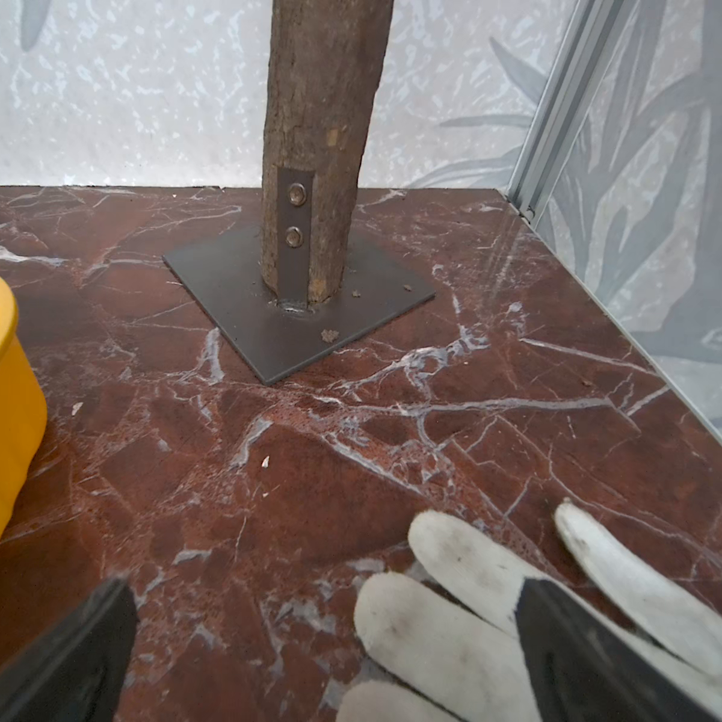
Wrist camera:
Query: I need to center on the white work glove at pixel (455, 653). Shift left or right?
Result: Right
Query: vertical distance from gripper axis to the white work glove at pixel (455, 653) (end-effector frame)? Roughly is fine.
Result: Down 6 cm
